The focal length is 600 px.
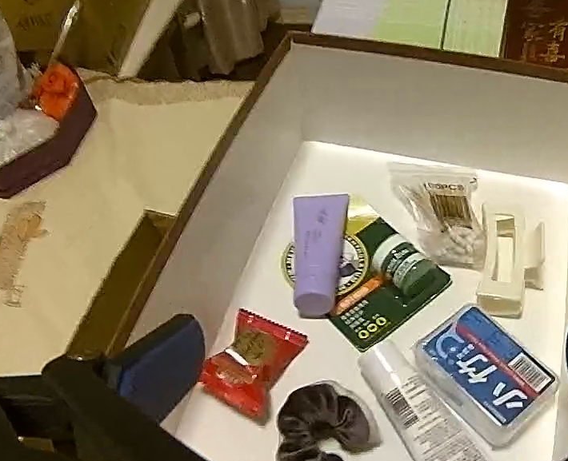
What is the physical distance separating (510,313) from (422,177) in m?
0.132

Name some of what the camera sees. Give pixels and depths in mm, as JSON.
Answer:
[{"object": "box", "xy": [232, 164], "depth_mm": 398}]

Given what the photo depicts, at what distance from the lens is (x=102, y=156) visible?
97.6 centimetres

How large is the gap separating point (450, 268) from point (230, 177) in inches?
6.87

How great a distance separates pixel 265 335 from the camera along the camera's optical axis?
396 mm

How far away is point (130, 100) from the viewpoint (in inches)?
41.47

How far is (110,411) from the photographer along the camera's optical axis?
8.3cm

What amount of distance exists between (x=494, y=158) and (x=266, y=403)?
0.267m

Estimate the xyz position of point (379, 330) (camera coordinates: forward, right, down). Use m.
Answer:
(0.408, 0.065, 0.070)

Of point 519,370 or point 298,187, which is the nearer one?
point 519,370

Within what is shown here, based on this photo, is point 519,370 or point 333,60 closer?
point 519,370

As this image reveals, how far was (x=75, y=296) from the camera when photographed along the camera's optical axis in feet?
2.654

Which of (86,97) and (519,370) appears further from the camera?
(86,97)

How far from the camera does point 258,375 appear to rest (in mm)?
372

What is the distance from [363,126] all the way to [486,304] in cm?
18.6

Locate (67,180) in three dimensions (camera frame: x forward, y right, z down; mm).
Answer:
(951, -363, -77)

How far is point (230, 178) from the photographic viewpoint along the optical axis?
40.0cm

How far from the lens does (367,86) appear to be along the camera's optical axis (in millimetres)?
461
